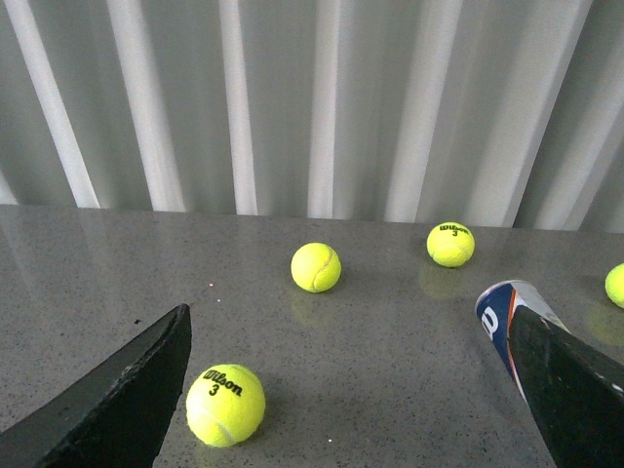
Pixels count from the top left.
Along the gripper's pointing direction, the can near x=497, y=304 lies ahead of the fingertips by 230 mm.
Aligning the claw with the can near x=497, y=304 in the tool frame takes 181 mm right and 185 mm down.
